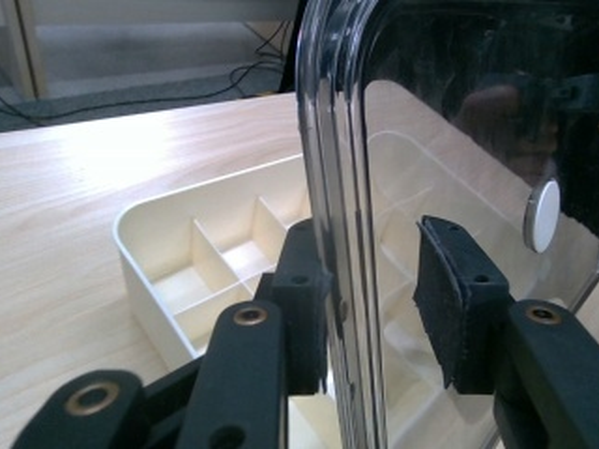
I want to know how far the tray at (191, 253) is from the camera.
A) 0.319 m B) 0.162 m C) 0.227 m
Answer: A) 0.319 m
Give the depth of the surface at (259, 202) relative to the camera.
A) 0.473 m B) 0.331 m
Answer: B) 0.331 m
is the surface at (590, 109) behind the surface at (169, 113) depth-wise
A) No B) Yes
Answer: A) No
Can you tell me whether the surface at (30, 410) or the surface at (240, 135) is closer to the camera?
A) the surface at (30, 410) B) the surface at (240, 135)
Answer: A) the surface at (30, 410)
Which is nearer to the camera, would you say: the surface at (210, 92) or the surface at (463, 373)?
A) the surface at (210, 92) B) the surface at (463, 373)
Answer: B) the surface at (463, 373)
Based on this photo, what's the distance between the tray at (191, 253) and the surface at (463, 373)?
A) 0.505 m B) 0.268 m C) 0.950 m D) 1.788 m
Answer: B) 0.268 m
